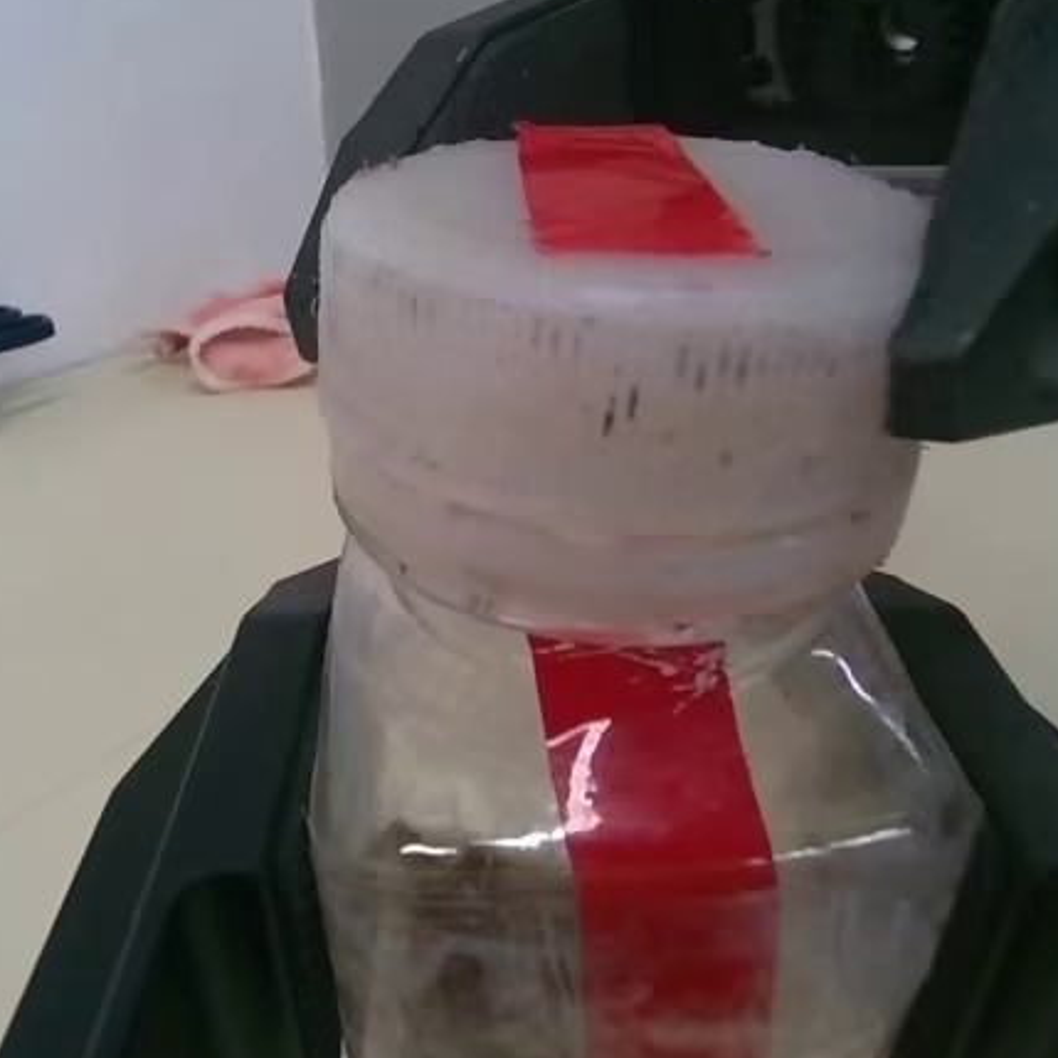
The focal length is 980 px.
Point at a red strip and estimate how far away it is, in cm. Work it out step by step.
Position in the image: (669, 839)
Edges: (572, 870), (770, 844)
Size in the image = sqrt((770 - 572)^2 + (870 - 844)^2) = 200 px
True size: about 1.1 cm
Depth = focal length * true size / size in the image = 980 * 1.1 / 200 = 5.4 cm
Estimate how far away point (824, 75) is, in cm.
12.1
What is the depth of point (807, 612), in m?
0.062
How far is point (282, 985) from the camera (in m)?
0.061
